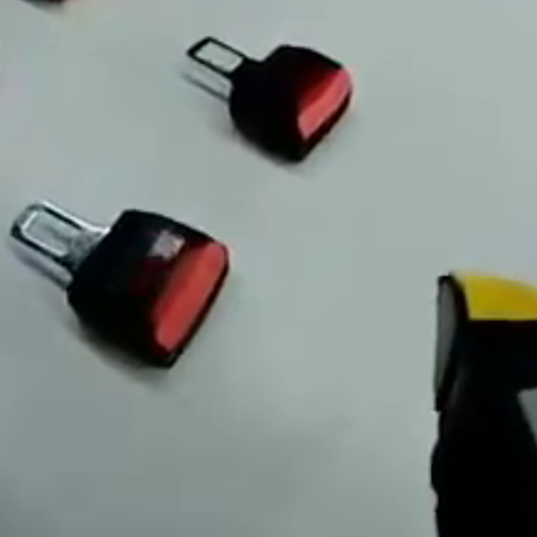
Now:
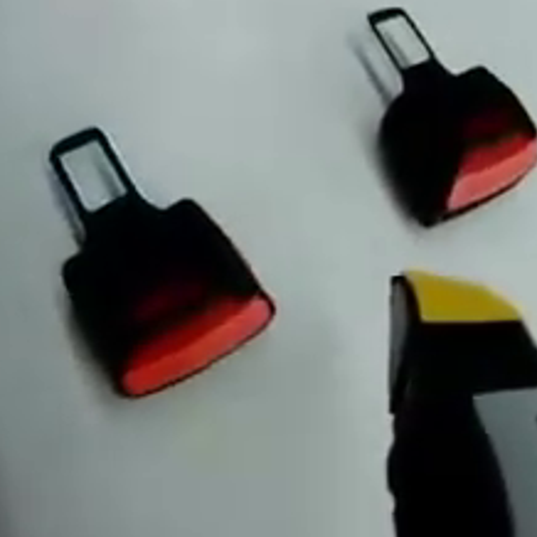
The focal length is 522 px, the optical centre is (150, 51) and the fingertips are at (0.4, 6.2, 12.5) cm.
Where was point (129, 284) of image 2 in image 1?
[119, 277]
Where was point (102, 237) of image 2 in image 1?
[80, 255]
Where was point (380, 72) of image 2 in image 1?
[211, 85]
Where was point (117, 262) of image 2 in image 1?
[100, 262]
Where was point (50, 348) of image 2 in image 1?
[83, 362]
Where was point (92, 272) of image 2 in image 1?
[86, 279]
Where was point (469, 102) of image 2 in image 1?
[284, 70]
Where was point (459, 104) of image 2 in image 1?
[277, 75]
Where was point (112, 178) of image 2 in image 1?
[64, 228]
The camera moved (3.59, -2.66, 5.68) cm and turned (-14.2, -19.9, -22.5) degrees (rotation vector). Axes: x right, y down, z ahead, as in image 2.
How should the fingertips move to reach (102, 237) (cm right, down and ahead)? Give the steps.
Match in image 1: (80, 255)
Lens distortion: large, but it has little effect on this depth
Corrected for the turn = (80, 255) rotated by (14.2, 19.9, 22.5) degrees = (214, 113)
Shift in y = 113 - 237 = -124 px
Pixels from centre = 113 - 51 = 62 px
Depth = (focal length × move down - pixels from centre × move ahead) / shift = (522 × (-2.66) - 62 × 5.68) / (-124) = (-1388.52 - 352.16) / (-124) = -1740.68 / (-124) = 14.0 cm
Right of the camera ≈ -1.4 cm
Down from the camera ≈ 5.3 cm
From the fingertips = (right, down, depth) - fingertips = (-1.4, 5.3, 14.0) - (0.4, 6.2, 12.5) = (-1.8, -0.9, 1.5) cm
Is that point where the fingertips would close? maybe
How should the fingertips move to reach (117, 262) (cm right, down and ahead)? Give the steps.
Match in image 1: (100, 262)
Lens distortion: large, but it has little effect on this depth
Corrected for the turn = (100, 262) rotated by (14.2, 19.9, 22.5) degrees = (229, 127)
Shift in y = 127 - 262 = -135 px
Pixels from centre = 127 - 51 = 76 px
Depth = (focal length × move down - pixels from centre × move ahead) / shift = (522 × (-2.66) - 76 × 5.68) / (-135) = (-1388.52 - 431.68) / (-135) = -1820.2 / (-135) = 13.5 cm
Right of the camera ≈ -0.9 cm
Down from the camera ≈ 5.8 cm
From the fingertips = (right, down, depth) - fingertips = (-0.9, 5.8, 13.5) - (0.4, 6.2, 12.5) = (-1.3, -0.4, 1.0) cm
Is that point where the fingertips would close? maybe
